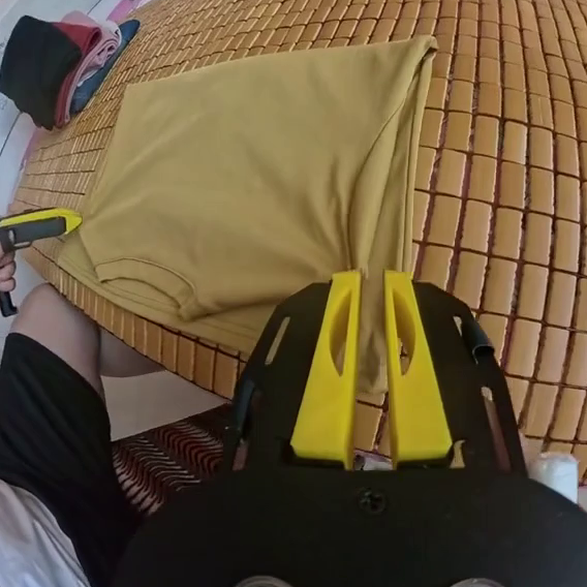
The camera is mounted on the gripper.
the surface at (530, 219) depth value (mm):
144
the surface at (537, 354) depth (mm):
136
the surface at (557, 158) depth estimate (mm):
135
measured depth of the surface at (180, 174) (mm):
281
